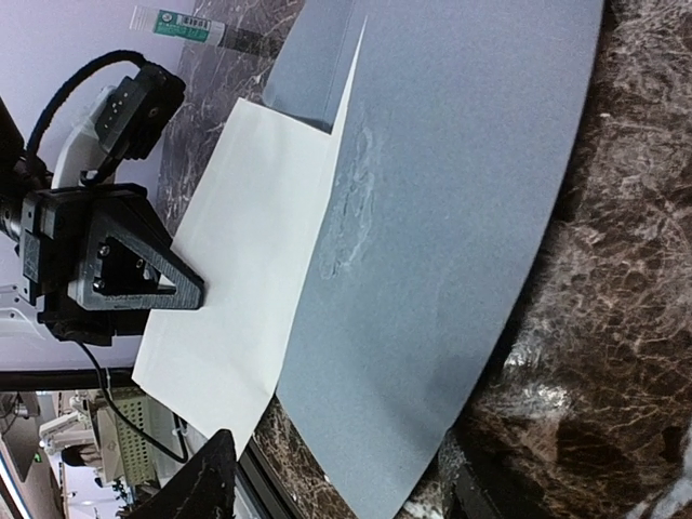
Q: how far till the fingertips are even with the small green label at (171, 24)
A: around 264 millimetres
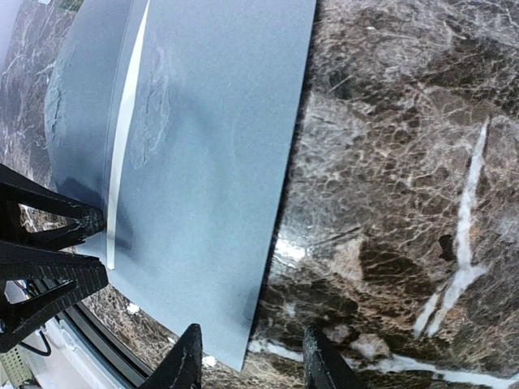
Q: how far till the fingertips are even with the thin white strip at (126, 107)
A: around 76 millimetres
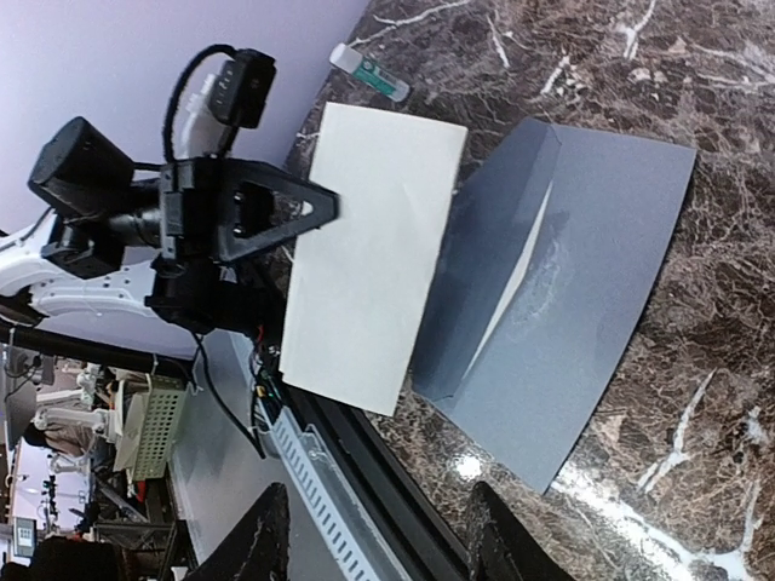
Q: how far till the fingertips are even with the glue stick at (345, 57)
A: around 363 millimetres
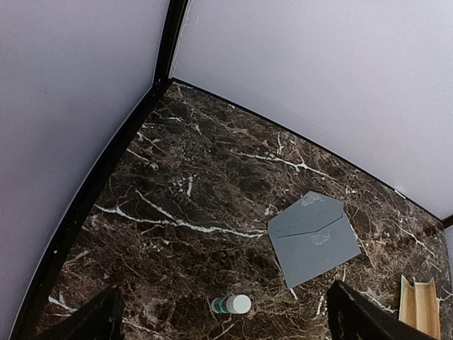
Q: how far till the fingertips are even with the envelope at (312, 235)
A: around 290 millimetres
